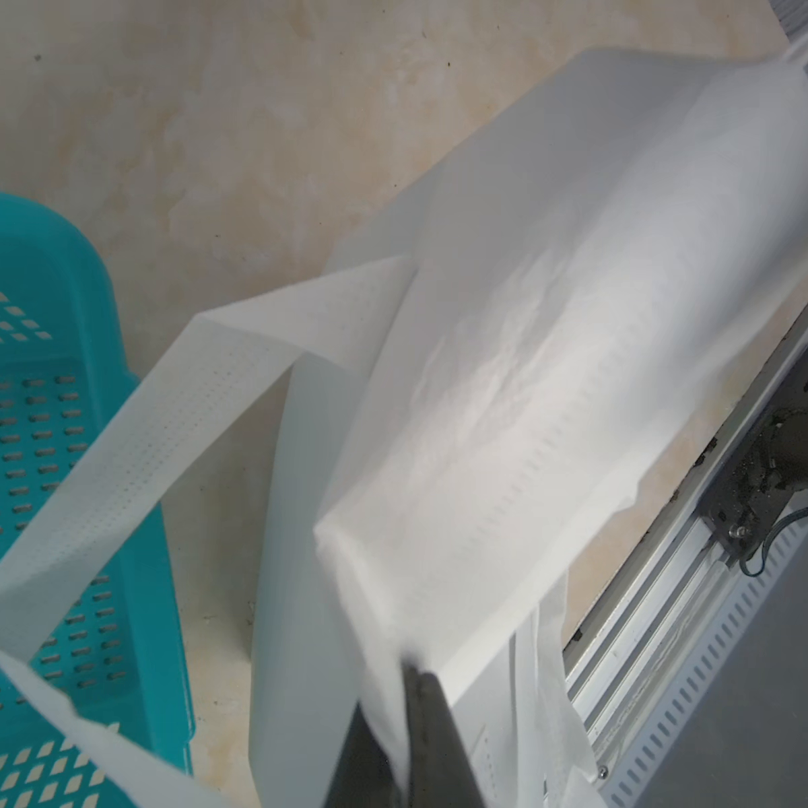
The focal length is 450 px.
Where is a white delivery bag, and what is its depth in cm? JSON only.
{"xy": [589, 267], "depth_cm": 6.9}
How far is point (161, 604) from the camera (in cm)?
17.6
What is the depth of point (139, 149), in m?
0.26
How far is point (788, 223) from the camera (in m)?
0.07
